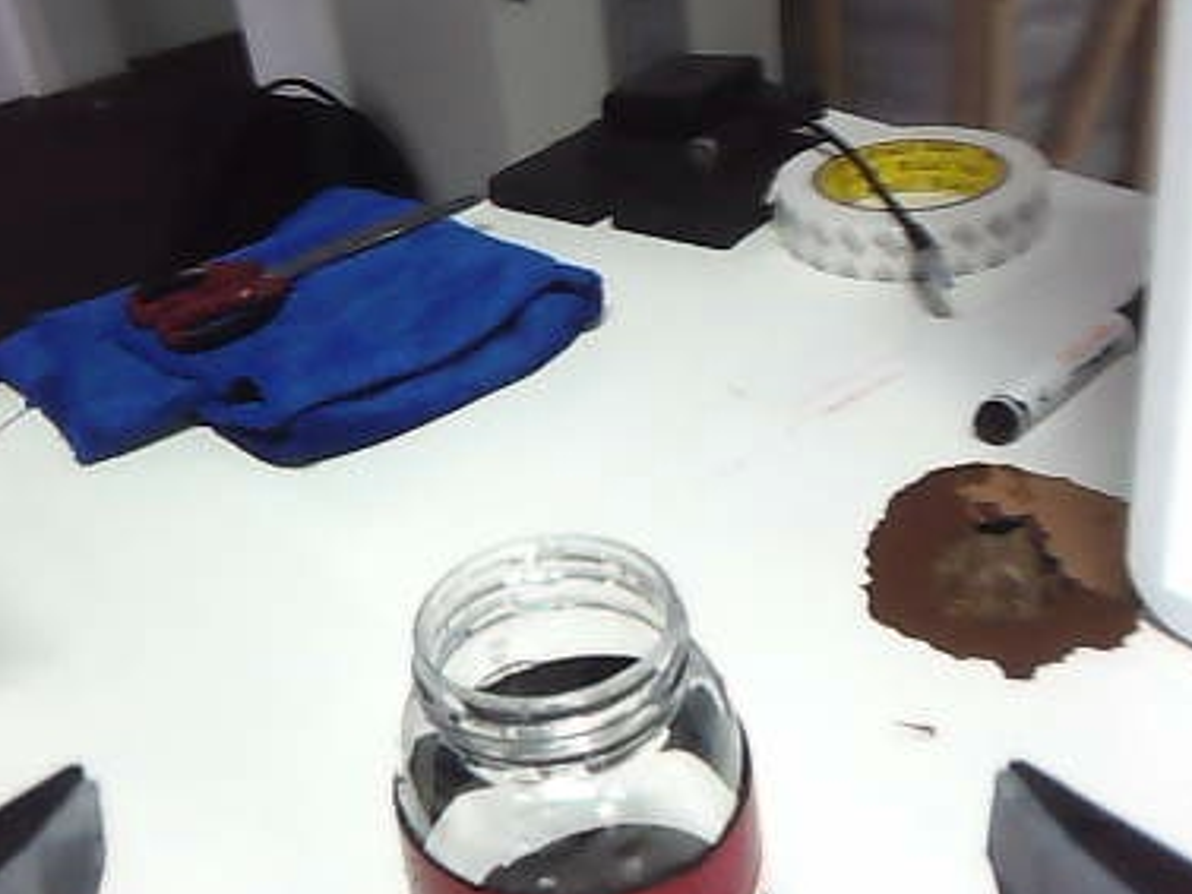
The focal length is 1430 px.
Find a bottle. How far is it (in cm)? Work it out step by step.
Pixel: (573, 788)
Edges: (415, 890), (756, 841)
Apparent span = √((756 - 415)² + (890 - 841)²) = 345 px
Actual span ≈ 5.7 cm
Distance = focal length · actual span / apparent span = 1430 · 5.7 / 345 = 23.6 cm
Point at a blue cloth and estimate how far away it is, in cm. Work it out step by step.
Pixel: (431, 317)
Edges: (45, 412), (599, 293)
Apparent span = √((599 - 45)² + (412 - 293)²) = 567 px
Actual span ≈ 23.7 cm
Distance = focal length · actual span / apparent span = 1430 · 23.7 / 567 = 59.8 cm
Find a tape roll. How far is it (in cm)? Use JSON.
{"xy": [975, 187], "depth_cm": 64.1}
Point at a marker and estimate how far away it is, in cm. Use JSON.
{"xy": [1038, 393], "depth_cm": 50.1}
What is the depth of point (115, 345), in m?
0.621
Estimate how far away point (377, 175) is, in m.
2.192
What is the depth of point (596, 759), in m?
0.226
